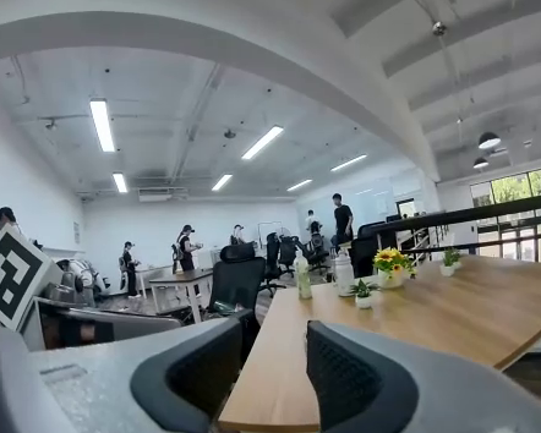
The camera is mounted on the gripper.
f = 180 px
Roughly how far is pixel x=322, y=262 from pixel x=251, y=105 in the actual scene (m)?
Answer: 3.71
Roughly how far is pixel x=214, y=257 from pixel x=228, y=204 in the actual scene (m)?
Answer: 3.76
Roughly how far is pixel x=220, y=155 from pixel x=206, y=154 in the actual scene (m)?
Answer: 0.40
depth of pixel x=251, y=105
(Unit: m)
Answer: 3.31
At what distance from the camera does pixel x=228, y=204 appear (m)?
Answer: 6.00
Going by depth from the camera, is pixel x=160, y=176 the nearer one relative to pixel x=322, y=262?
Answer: Nope
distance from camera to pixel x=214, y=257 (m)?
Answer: 2.41
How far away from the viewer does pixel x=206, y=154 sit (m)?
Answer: 4.66
